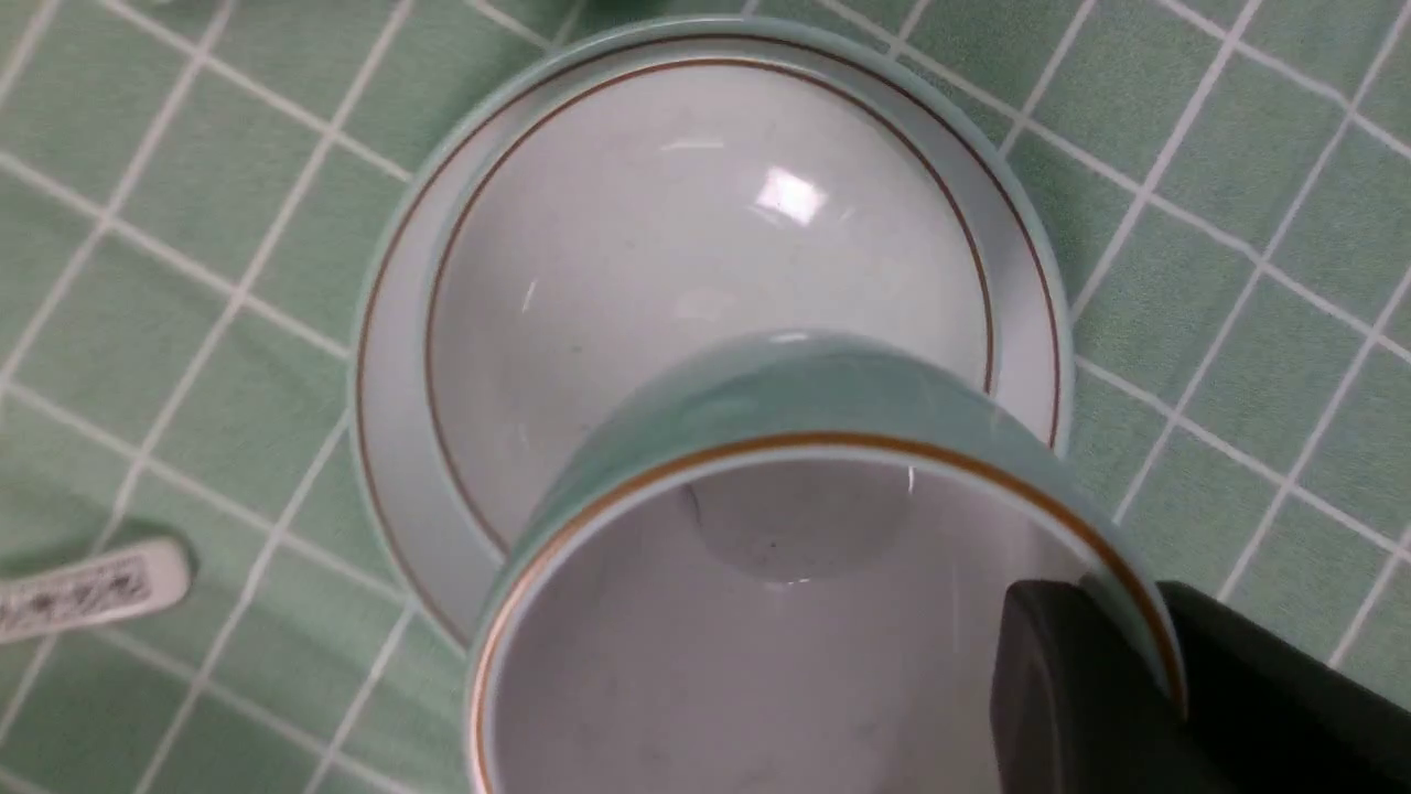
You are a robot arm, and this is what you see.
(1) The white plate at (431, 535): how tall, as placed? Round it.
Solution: Roughly 2 cm
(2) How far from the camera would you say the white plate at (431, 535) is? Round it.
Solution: Roughly 25 cm
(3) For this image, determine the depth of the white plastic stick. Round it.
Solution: Roughly 26 cm
